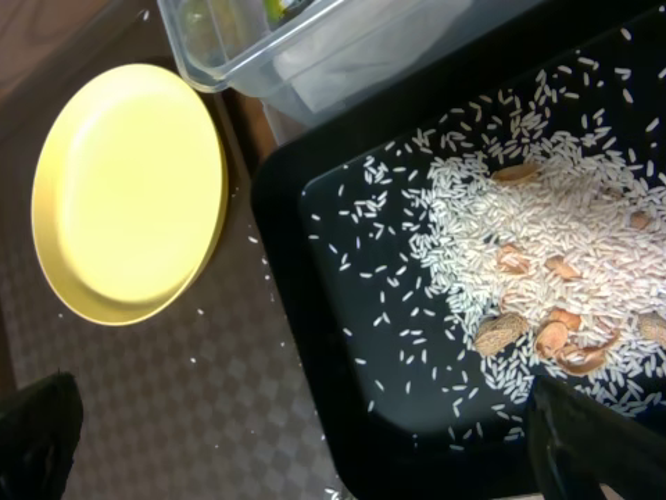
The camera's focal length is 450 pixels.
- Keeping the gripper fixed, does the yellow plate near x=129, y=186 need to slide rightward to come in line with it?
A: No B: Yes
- B
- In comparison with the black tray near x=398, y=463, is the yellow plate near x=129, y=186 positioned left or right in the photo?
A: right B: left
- B
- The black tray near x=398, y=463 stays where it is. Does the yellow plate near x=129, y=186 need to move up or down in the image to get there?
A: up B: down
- B
